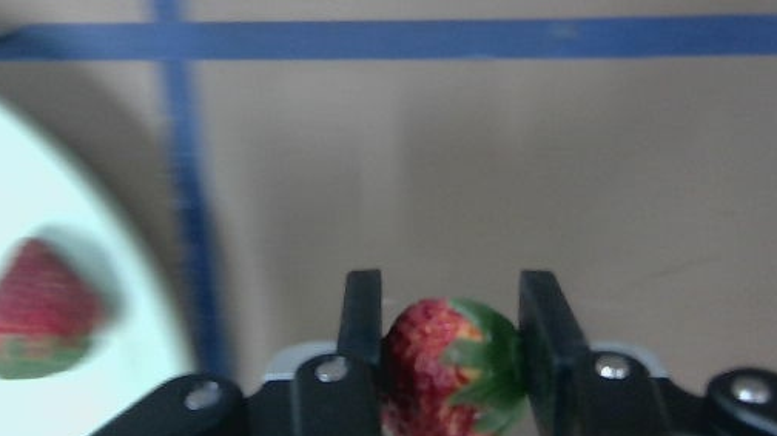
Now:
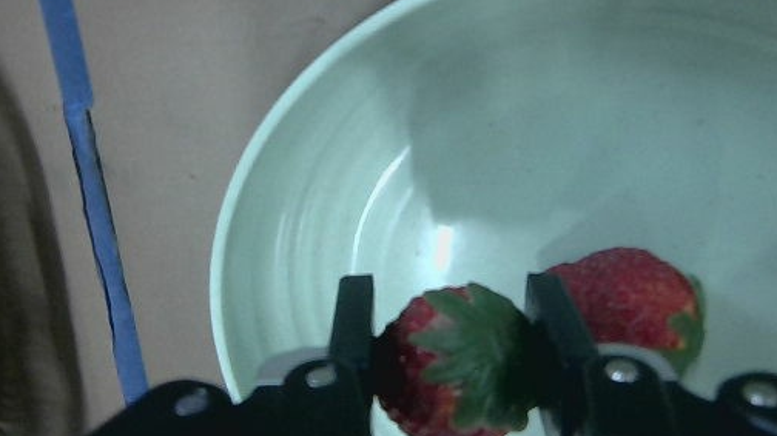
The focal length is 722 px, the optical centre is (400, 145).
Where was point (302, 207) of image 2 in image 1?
out of view
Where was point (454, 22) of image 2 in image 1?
out of view
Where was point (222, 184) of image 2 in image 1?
out of view
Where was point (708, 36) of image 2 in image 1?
out of view
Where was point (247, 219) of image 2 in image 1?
out of view
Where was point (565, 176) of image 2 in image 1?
out of view
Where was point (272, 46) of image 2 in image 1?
out of view
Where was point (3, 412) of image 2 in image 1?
out of view
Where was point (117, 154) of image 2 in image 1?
out of view
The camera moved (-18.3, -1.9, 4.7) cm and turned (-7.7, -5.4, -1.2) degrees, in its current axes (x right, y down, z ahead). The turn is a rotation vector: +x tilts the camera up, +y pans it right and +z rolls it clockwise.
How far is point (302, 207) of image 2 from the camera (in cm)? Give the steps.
Match in image 1: out of view, so can't triangulate
Depth ≈ 17.6 cm
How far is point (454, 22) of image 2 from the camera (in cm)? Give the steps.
Match in image 1: out of view, so can't triangulate
Depth ≈ 14.8 cm
